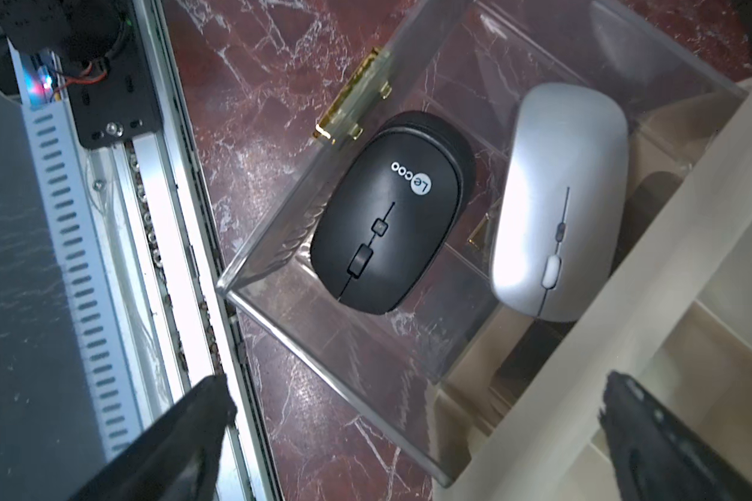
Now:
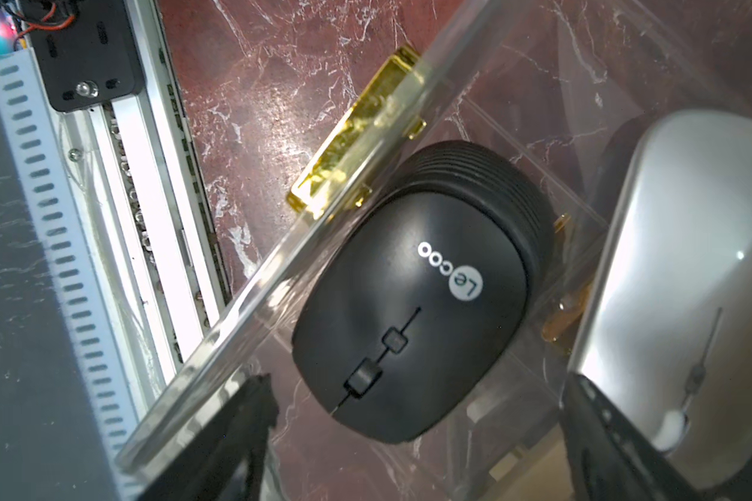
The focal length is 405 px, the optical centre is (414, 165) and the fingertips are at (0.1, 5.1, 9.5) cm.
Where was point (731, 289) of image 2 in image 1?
[574, 175]
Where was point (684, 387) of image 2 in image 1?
[555, 237]
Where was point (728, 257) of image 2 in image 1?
[570, 156]
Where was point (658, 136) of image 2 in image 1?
[528, 96]
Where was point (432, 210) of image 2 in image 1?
[399, 142]
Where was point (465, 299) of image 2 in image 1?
[421, 194]
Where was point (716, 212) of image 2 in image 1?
[561, 132]
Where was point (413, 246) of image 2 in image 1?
[388, 165]
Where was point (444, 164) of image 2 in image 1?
[404, 119]
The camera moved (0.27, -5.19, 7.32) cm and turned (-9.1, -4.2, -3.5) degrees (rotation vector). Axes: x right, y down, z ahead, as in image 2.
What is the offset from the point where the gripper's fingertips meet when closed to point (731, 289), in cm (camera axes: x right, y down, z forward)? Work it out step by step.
In image 1: (574, 175)
Lens distortion: small
With the camera's turn undone = (574, 175) rotated by (9.1, 4.2, 3.5) degrees = (612, 121)
Shift in y = 121 - 289 = -168 px
Pixels from centre = 121 - 165 = -44 px
Depth = (focal length * move down - pixels from centre * move ahead) / shift = (405 * (-5.19) - (-44) * 7.32) / (-168) = (-2101.95 - (-322.08)) / (-168) = -1779.87 / (-168) = 10.6 cm
Right of the camera: about 8.4 cm
Down from the camera: about 3.0 cm
Offset = (right, down, depth) - fingertips = (8.4, 3.0, 10.6) - (0.1, 5.1, 9.5) = (8.3, -2.1, 1.1) cm
If I closed now, would that point be between the fingertips? no
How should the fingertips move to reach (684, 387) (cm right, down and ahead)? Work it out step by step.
In image 1: (555, 237)
Lens distortion: small
With the camera's turn undone = (555, 237) rotated by (9.1, 4.2, 3.5) degrees = (584, 182)
Shift in y = 182 - 387 = -205 px
Pixels from centre = 182 - 165 = 17 px
Depth = (focal length * move down - pixels from centre * move ahead) / shift = (405 * (-5.19) - 17 * 7.32) / (-205) = (-2101.95 - 124.44) / (-205) = -2226.39 / (-205) = 10.9 cm
Right of the camera: about 7.3 cm
Down from the camera: about 5.6 cm
Offset = (right, down, depth) - fingertips = (7.3, 5.6, 10.9) - (0.1, 5.1, 9.5) = (7.2, 0.5, 1.4) cm
If I closed now, would that point be between the fingertips? no
